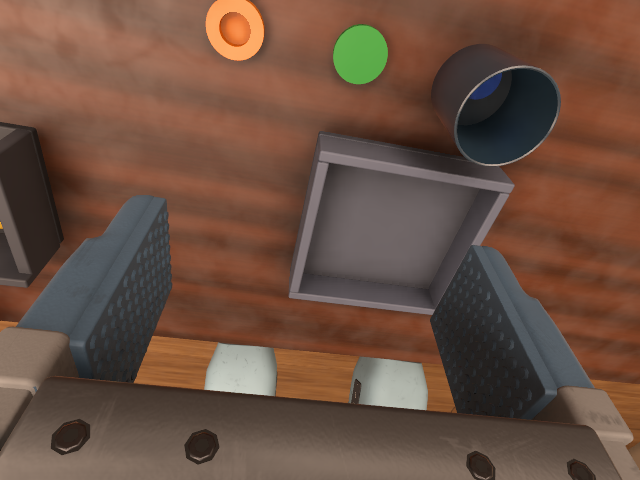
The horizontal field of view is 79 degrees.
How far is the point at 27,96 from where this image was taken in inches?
13.13

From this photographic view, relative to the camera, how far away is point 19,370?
0.213ft

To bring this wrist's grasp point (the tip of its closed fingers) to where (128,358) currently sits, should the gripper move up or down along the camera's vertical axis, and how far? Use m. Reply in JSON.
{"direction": "down", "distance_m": 0.021}

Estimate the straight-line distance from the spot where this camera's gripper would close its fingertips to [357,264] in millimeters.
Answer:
325

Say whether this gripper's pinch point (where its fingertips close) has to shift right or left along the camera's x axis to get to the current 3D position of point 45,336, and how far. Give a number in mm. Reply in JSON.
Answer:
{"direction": "left", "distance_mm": 48}

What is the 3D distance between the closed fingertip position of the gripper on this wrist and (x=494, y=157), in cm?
23.9

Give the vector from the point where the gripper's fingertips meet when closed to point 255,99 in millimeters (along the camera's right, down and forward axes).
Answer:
(-55, -131, 209)

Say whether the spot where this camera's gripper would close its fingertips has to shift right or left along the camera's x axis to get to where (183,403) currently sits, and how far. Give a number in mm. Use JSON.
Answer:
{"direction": "left", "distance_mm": 20}

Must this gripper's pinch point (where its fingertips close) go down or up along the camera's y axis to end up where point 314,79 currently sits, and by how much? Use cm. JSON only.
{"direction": "up", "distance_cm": 14.5}

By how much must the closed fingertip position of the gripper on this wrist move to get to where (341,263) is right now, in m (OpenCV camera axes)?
(0.026, 0.018, 0.319)

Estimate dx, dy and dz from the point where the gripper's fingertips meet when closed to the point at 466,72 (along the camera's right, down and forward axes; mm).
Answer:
(109, -132, 155)

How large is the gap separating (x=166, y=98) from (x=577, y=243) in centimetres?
46.3

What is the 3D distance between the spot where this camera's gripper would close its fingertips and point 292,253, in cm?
32.0

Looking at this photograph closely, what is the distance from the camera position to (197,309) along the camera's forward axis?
503 millimetres

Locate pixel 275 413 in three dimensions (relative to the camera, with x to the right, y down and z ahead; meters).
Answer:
(-0.007, 0.028, 0.062)

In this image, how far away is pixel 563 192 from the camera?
16.08 inches

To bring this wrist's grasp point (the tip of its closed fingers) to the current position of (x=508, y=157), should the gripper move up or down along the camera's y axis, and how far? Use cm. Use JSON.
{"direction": "up", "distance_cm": 7.3}

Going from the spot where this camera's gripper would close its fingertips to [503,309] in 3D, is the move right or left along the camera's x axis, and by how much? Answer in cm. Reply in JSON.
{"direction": "right", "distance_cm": 5.0}

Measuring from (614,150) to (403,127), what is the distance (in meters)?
0.21

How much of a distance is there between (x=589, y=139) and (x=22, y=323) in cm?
44.7
